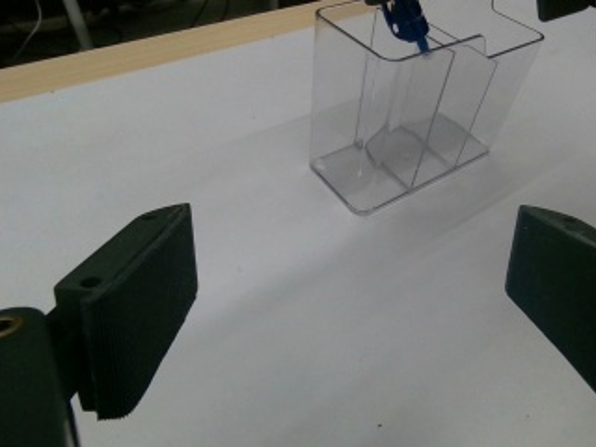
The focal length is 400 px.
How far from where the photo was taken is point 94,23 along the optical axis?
5.238ft

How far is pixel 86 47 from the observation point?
1364 millimetres

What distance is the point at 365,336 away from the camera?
0.191 m

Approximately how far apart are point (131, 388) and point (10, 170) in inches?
10.02

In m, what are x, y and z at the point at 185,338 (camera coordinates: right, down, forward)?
(-0.052, 0.053, 0.191)

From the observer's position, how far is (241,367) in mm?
181

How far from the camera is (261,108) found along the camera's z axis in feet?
1.028

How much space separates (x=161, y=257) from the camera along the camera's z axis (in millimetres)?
83

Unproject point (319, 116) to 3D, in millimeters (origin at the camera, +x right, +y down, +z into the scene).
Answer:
(13, -62, 232)

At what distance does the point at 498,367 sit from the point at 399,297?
55mm

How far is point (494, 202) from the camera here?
0.251 metres

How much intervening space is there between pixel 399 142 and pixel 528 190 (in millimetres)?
114

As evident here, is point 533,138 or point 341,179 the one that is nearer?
point 341,179

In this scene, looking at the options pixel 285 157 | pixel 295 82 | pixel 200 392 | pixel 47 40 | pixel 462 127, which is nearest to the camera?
pixel 200 392

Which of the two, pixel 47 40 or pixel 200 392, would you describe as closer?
pixel 200 392

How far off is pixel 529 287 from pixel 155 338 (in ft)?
0.264

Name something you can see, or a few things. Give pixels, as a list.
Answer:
- transparent box (416, 103)

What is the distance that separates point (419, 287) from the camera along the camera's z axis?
0.208 meters
